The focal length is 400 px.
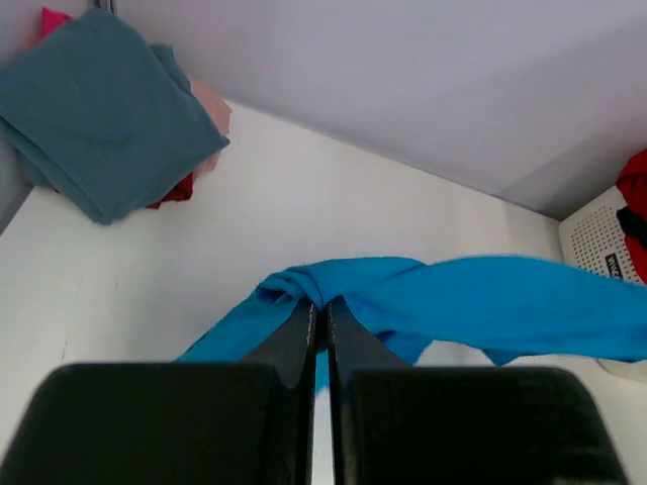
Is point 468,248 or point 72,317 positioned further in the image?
point 468,248

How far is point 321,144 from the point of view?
75.0cm

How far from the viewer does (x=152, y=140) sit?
1.571 ft

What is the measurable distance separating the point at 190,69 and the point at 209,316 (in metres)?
0.441

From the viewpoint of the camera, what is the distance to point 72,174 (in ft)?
1.535

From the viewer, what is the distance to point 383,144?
0.790 metres

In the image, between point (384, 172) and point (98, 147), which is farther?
point (384, 172)

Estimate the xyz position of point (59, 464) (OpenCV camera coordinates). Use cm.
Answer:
(-2.0, 1.6, 2.9)

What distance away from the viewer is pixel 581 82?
0.633 metres

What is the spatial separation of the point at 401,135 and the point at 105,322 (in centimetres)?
59.1

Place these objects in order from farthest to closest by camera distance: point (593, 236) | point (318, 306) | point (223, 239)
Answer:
point (593, 236) > point (223, 239) > point (318, 306)

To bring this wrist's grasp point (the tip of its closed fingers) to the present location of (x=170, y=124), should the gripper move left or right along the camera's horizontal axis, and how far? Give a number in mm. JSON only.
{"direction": "left", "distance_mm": 192}

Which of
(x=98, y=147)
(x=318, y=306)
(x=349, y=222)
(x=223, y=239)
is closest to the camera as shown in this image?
(x=318, y=306)

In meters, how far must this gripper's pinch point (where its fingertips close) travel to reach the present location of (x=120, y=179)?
0.430

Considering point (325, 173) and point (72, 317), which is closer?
point (72, 317)

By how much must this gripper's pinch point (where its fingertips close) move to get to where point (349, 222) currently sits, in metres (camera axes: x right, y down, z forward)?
(0.040, -0.057, 0.533)

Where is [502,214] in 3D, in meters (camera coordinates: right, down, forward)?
(0.374, -0.066, 0.836)

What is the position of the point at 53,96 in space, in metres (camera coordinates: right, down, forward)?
(-0.303, -0.165, 0.432)

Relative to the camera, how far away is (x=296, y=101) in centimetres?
72.1

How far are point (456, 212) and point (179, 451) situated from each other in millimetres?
811

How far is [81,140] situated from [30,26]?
5.89 inches

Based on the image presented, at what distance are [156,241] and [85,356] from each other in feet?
0.555

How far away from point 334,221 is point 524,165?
42.8 centimetres

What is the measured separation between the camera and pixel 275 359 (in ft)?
0.266

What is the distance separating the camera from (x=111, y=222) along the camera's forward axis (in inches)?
20.73

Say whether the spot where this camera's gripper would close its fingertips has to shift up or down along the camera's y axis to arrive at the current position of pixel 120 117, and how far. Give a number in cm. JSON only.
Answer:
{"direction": "up", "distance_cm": 16.9}

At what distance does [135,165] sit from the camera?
1.579ft
